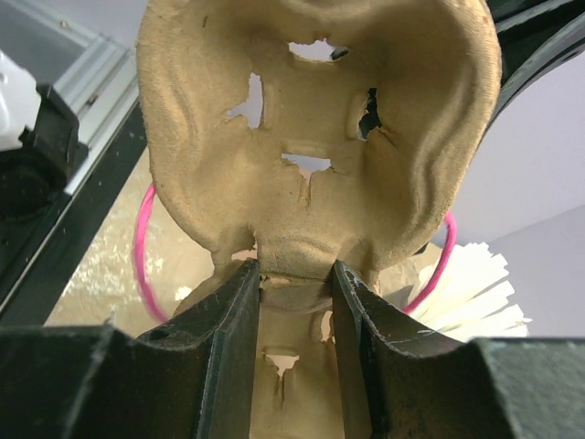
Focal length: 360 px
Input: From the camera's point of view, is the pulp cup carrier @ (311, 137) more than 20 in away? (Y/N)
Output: N
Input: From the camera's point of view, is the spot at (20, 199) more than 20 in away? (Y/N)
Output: N
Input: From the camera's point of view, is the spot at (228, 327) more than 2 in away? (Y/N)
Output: Y
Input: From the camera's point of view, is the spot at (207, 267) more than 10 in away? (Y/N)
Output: Y
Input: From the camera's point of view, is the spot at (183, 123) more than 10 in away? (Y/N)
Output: N
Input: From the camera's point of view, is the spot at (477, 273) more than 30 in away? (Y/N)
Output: N
